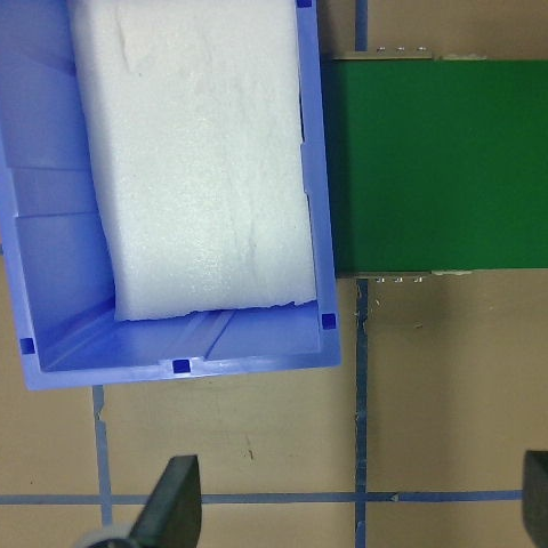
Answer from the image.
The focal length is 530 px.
Robot, how far are your fingertips from the blue plastic bin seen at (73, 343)?
[a] 277 millimetres
[b] 444 millimetres
Answer:
[a] 277 millimetres
